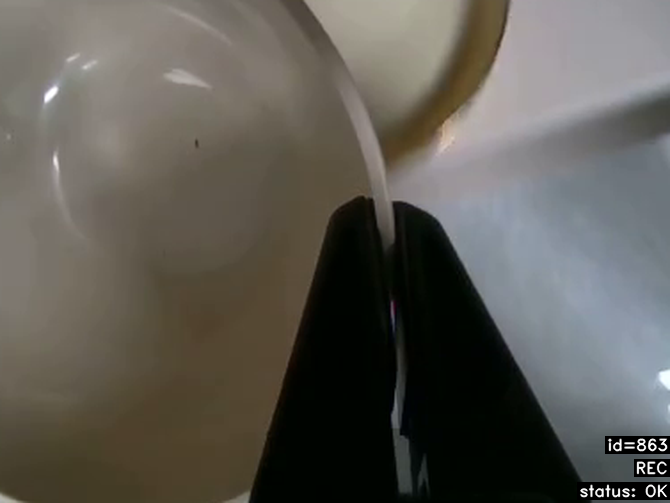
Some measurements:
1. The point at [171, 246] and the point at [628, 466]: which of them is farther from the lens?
point at [628, 466]
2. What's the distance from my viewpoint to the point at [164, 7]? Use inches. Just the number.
7
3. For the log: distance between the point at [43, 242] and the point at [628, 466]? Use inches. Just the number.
25
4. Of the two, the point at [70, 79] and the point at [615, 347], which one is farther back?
point at [615, 347]
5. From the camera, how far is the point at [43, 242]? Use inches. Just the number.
7
